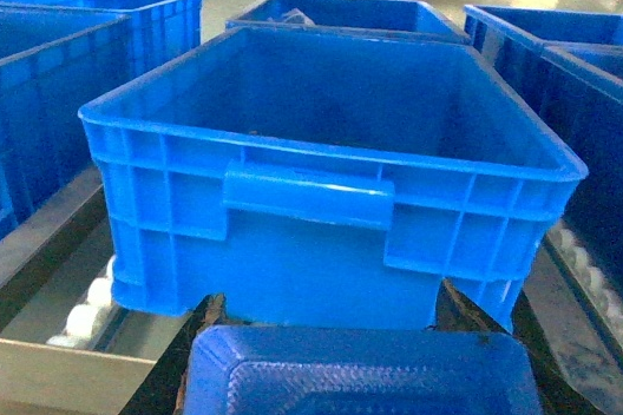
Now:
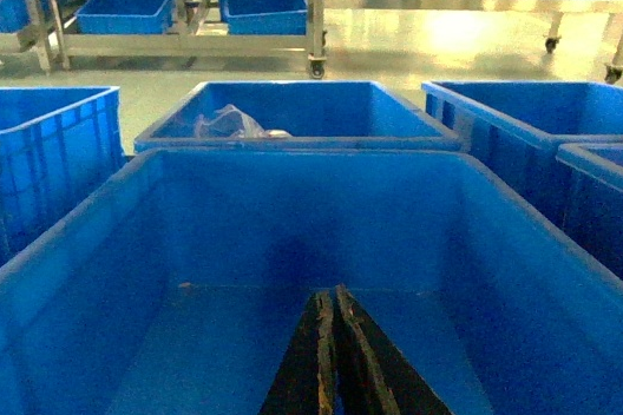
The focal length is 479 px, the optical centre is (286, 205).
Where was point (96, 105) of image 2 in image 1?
[186, 4]
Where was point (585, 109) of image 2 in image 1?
[615, 37]
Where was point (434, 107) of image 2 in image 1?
[470, 27]
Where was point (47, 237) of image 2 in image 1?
[185, 56]
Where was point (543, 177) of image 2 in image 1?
[532, 73]
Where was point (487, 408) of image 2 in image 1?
hidden
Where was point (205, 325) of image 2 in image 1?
hidden
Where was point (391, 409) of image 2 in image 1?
on the gripper
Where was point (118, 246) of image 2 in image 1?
[217, 83]
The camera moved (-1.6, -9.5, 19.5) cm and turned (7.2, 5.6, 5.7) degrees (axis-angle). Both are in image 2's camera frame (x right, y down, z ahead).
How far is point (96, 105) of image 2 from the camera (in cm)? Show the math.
In image 1: (186, 4)
Lens distortion: small
Without the rotation = (186, 4) rotated by (-7.2, -5.6, -5.7) degrees = (125, 80)
Shift in x = 125 - 96 = 29 px
Pixels from centre = 125 - 286 = -161 px
Depth = (focal length × move right - pixels from centre × move ahead) / shift = (479 × (-1.6) - (-161) × 19.5) / 29 = (-766.4 - (-3139.5)) / 29 = 2373.1 / 29 = 81.8 cm
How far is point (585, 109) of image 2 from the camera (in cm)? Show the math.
In image 1: (615, 37)
Lens distortion: small
Without the rotation = (615, 37) rotated by (-7.2, -5.6, -5.7) degrees = (526, 83)
Shift in x = 526 - 585 = -59 px
Pixels from centre = 526 - 286 = 240 px
Depth = (focal length × move right - pixels from centre × move ahead) / shift = (479 × (-1.6) - 240 × 19.5) / (-59) = (-766.4 - 4680) / (-59) = -5446.4 / (-59) = 92.3 cm
